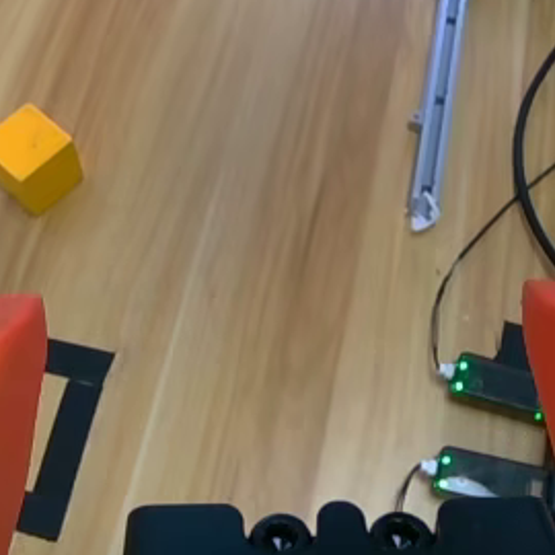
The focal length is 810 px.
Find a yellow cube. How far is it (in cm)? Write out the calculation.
Pixel: (29, 153)
Endpoints: (4, 122), (63, 194)
Apparent size = sqrt((63 - 4)**2 + (194 - 122)**2) = 93 px
Actual size ~ 5.2 cm
Depth = focal length * actual size / apparent size = 810 * 5.2 / 93 = 45.3 cm
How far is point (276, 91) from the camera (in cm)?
52.0
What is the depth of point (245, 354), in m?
0.439
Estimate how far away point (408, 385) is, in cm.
42.8
